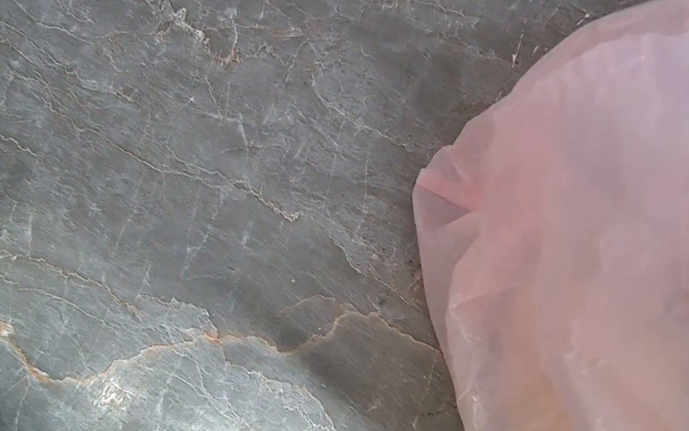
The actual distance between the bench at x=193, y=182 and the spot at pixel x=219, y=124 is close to 3.0 cm.
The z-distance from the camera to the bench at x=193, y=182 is 20.2 cm.
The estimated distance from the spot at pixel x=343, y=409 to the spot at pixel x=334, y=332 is 3.4 cm.
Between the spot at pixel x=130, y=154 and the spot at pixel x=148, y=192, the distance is 2.0 cm.
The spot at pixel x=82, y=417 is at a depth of 17.4 cm.
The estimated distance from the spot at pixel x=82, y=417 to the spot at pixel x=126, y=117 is 13.6 cm.
